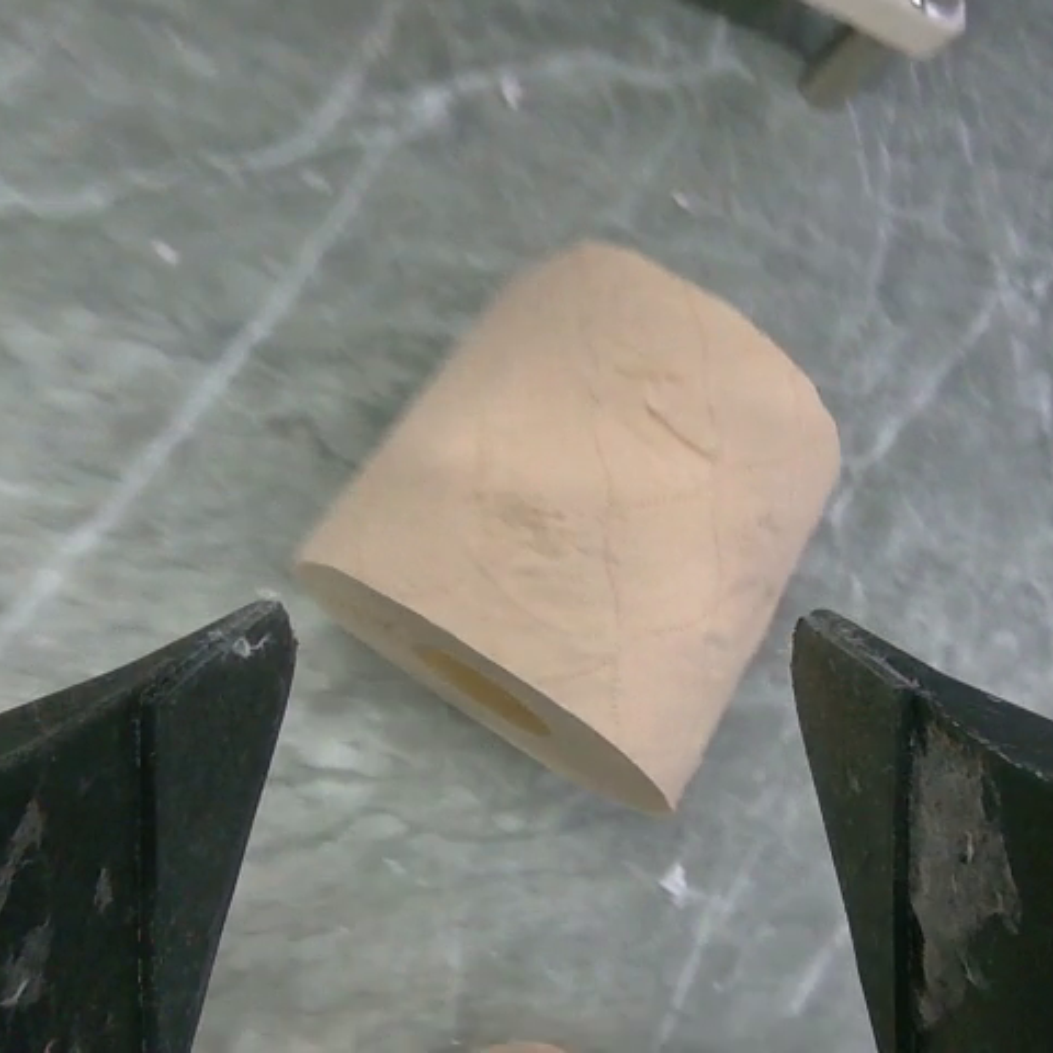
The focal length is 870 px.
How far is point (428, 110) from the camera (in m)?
0.304
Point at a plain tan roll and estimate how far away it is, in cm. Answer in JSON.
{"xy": [575, 527], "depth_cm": 18.8}
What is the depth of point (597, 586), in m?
0.186
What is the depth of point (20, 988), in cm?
7.9
